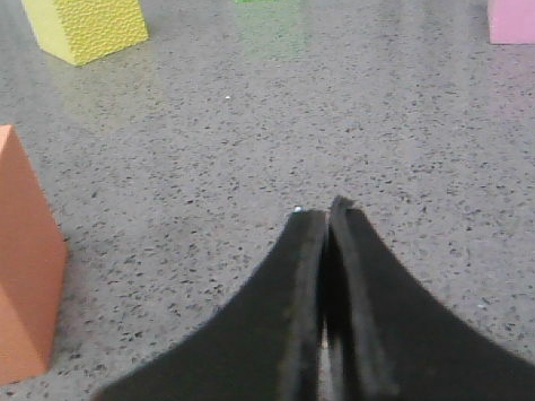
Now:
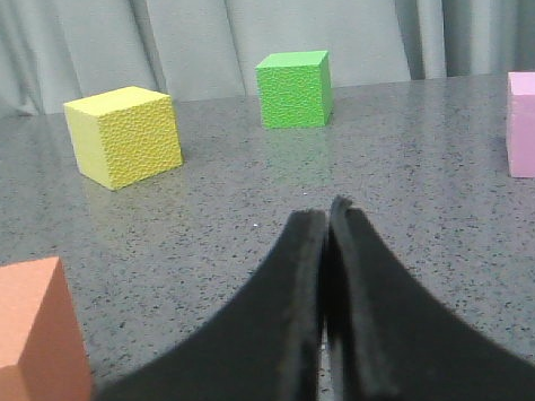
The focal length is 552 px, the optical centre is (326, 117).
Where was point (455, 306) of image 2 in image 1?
[431, 168]
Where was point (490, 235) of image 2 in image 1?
[467, 100]
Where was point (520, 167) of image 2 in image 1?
[501, 33]
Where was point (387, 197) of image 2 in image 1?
[364, 66]
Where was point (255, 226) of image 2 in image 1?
[228, 98]
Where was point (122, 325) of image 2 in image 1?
[94, 195]
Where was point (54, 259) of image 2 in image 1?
[6, 127]
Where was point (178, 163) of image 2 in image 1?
[144, 37]
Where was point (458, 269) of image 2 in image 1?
[435, 133]
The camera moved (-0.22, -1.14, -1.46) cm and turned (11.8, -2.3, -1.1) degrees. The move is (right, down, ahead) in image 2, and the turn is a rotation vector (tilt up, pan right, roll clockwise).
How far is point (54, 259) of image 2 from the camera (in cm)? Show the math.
Same point in image 1: (6, 127)
Lens distortion: small
Corrected for the turn = (6, 127) rotated by (-11.8, 2.3, 1.1) degrees = (27, 235)
Parallax in x = 27 - 54 = -27 px
Pixels from centre = 27 - 326 = -299 px
Depth = (focal length * move right - pixels from centre * move ahead) / parallax = (552 * (-0.22) - (-299) * (-1.46)) / (-27) = (-121.44 - 436.54) / (-27) = -557.98 / (-27) = 20.7 cm
